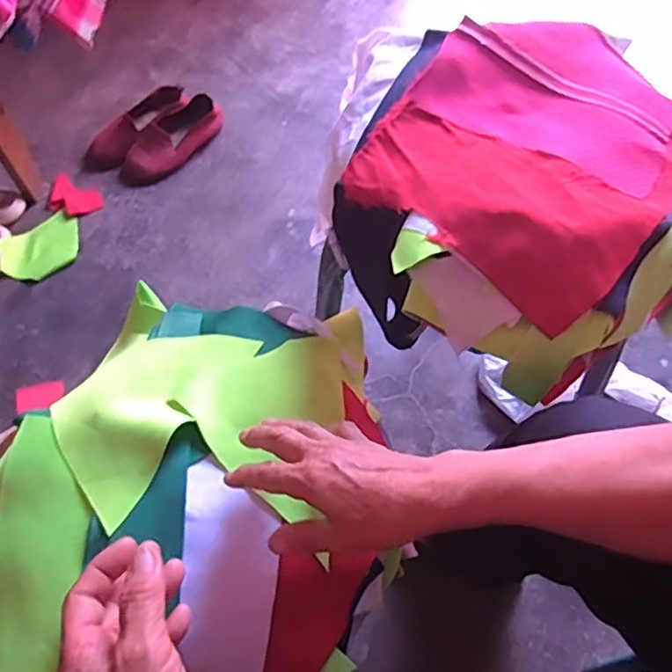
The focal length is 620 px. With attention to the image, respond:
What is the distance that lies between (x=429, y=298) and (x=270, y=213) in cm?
66.5

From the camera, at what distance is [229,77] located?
49.01 inches

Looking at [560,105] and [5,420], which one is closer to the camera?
[560,105]

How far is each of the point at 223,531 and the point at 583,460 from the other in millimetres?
253

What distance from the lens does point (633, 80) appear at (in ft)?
1.868

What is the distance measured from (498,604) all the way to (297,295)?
0.505m

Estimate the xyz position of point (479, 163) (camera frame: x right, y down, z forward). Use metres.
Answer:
(0.116, -0.139, 0.503)

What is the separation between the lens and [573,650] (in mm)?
706

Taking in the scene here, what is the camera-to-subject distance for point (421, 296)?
46.7 centimetres

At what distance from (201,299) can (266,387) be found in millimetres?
462

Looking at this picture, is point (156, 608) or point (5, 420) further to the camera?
point (5, 420)

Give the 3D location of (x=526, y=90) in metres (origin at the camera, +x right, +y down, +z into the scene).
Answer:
(0.169, -0.219, 0.555)

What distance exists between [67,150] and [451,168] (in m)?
0.872

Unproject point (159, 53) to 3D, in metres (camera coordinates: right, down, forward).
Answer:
(-0.369, -0.591, 1.303)

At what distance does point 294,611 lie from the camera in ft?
1.493

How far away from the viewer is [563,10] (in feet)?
5.432

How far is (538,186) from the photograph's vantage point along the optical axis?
0.488 m

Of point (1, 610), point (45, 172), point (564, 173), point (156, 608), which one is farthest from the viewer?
point (45, 172)

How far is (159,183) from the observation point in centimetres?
111.1

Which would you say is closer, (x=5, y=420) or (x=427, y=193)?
(x=427, y=193)

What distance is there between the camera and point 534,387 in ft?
1.610

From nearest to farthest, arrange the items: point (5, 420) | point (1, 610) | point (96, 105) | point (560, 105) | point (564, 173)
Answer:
point (1, 610) < point (564, 173) < point (560, 105) < point (5, 420) < point (96, 105)

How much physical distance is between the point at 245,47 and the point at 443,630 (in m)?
1.150
